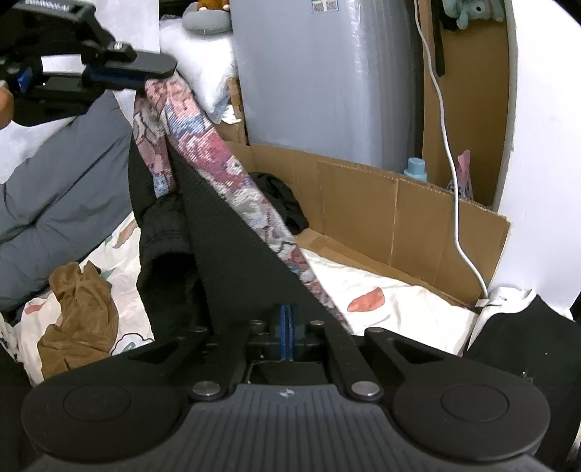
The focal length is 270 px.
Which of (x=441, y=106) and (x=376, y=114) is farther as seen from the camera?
(x=376, y=114)

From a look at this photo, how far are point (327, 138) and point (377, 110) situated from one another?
145mm

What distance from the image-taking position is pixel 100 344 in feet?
1.432

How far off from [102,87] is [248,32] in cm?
67.7

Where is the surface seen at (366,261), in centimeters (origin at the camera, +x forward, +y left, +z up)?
(61.8, -18.3, -3.3)

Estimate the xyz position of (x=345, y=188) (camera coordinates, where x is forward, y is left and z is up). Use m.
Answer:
(0.586, -0.127, 0.132)

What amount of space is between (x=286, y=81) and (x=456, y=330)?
686mm

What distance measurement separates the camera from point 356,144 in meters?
0.584

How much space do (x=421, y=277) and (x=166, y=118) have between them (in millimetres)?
547

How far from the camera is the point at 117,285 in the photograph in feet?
2.005

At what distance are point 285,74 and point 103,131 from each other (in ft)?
2.008

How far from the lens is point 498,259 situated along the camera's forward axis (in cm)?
36.6

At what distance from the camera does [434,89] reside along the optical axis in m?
0.554

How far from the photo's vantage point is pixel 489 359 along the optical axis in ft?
0.948

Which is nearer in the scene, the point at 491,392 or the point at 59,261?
the point at 491,392

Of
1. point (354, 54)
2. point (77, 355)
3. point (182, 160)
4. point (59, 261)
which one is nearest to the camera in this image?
point (182, 160)

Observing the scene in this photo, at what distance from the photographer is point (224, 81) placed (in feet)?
2.366

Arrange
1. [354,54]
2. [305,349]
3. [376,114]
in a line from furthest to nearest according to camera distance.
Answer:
[376,114]
[354,54]
[305,349]

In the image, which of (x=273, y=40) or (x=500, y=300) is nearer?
(x=500, y=300)

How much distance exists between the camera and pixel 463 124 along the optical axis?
55.2cm

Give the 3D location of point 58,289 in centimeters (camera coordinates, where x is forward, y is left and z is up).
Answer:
(50.6, 59.7, -10.9)

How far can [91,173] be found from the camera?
0.674m

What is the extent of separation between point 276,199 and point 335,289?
32.4 centimetres
